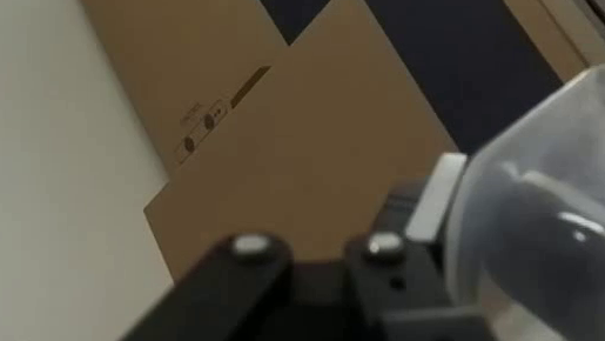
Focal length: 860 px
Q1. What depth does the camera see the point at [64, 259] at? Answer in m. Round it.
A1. 1.4 metres.

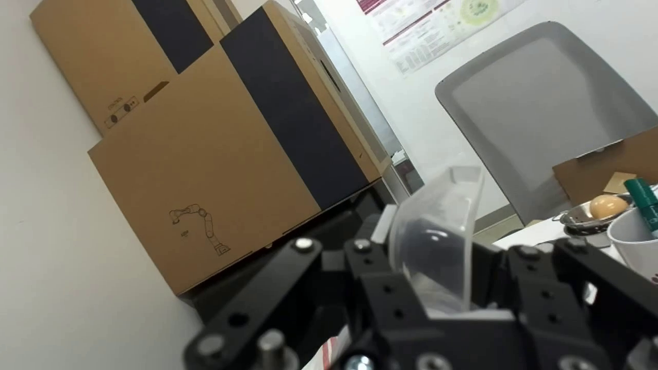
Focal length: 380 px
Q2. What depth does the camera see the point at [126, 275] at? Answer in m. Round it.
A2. 1.1 metres.

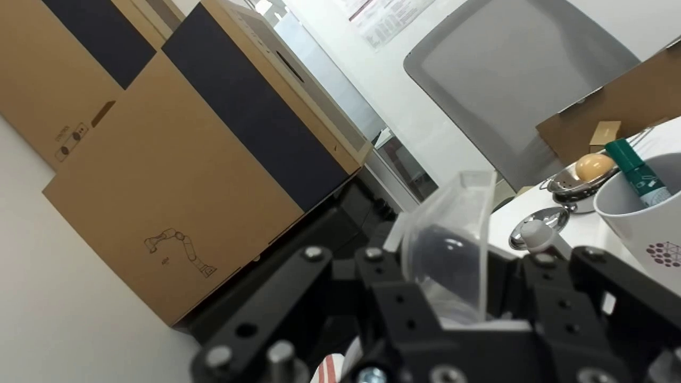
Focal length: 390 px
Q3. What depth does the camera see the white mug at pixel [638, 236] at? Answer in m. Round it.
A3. 0.3 metres.

